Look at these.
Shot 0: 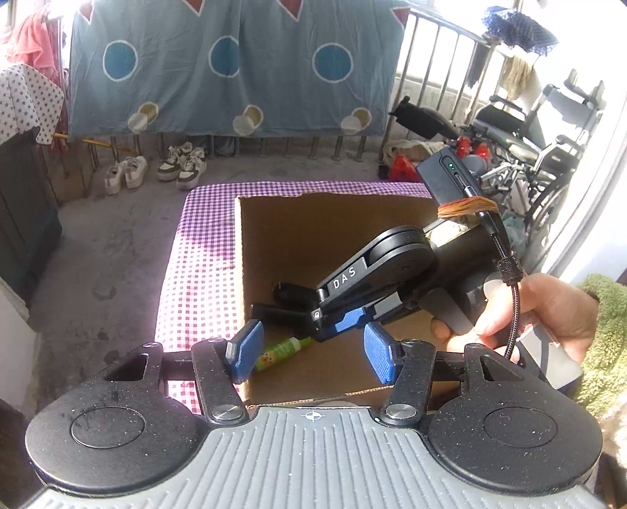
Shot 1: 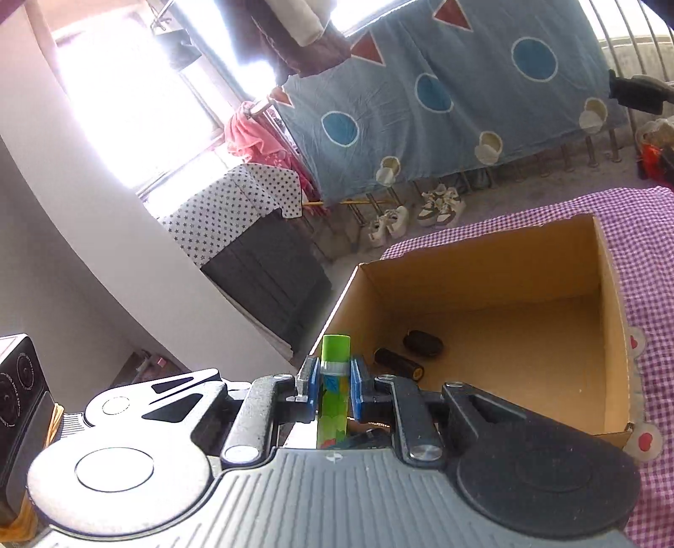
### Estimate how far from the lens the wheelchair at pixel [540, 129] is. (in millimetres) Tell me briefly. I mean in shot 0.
Looks like 1119 mm.

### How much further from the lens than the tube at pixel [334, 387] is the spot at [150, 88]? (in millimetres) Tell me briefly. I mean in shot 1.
1325 mm more distance.

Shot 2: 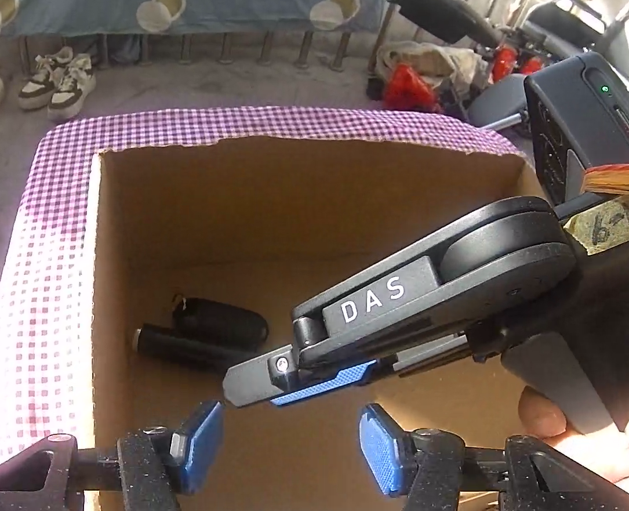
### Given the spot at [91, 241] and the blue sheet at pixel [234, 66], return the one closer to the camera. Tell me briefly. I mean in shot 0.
The spot at [91, 241] is closer to the camera.

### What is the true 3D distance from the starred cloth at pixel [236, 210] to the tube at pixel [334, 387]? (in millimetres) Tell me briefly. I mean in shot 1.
About 1151 mm.

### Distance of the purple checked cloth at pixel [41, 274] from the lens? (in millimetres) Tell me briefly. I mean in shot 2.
Around 274 mm.

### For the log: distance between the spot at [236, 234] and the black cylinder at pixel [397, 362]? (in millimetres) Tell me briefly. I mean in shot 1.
Estimated: 940 mm.

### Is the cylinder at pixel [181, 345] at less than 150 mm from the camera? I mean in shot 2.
No.

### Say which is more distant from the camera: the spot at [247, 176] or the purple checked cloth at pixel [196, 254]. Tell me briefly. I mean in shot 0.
The spot at [247, 176], by depth.

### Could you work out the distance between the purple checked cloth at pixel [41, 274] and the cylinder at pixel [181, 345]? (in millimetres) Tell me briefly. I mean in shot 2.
roughly 128 mm

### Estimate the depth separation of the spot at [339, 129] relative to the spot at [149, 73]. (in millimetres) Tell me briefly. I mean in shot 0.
Looks like 453 mm.

